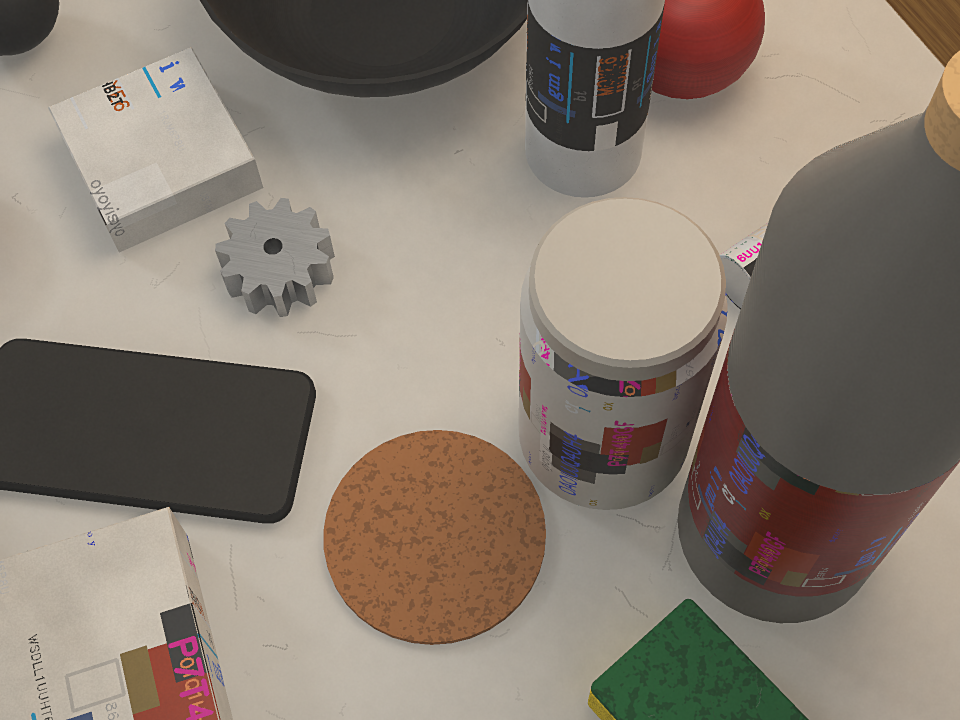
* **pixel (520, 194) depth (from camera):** 68 cm
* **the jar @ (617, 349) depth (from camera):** 48 cm
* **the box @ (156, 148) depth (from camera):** 67 cm
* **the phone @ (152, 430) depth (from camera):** 62 cm
